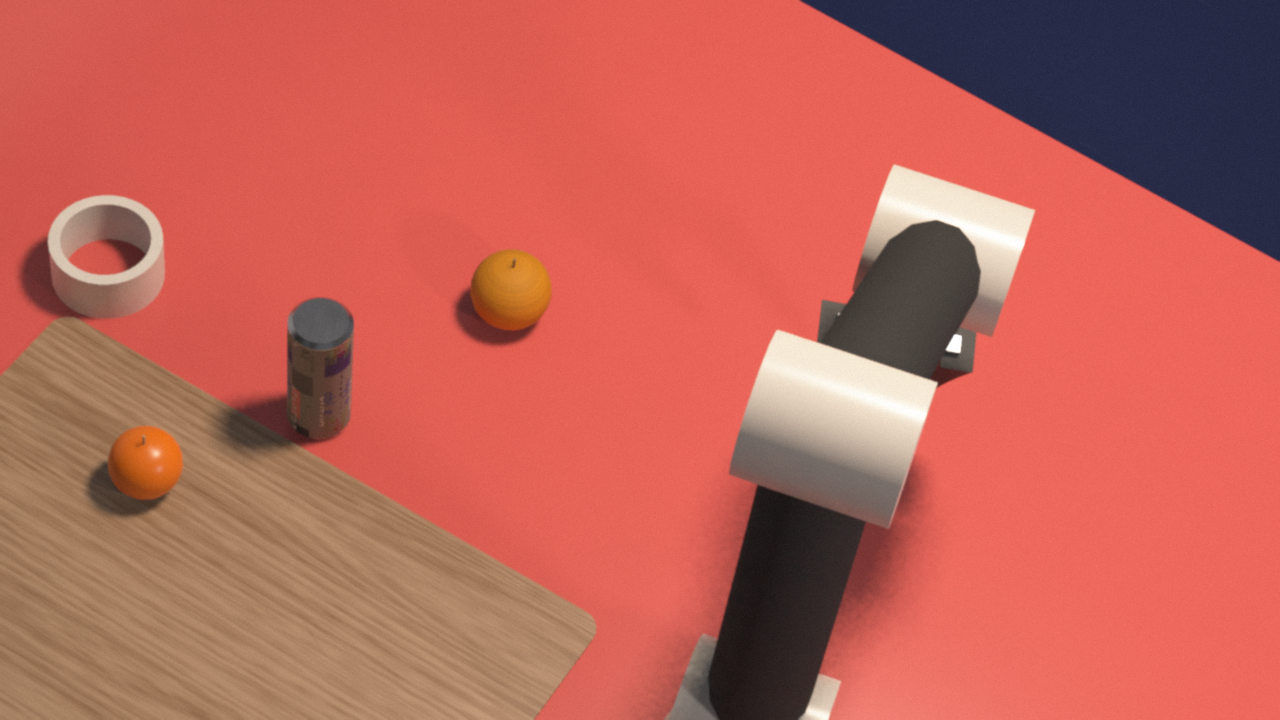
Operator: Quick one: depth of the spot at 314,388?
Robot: 2.32m
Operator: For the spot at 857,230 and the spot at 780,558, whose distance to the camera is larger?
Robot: The spot at 857,230
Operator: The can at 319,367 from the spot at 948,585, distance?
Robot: 0.54m
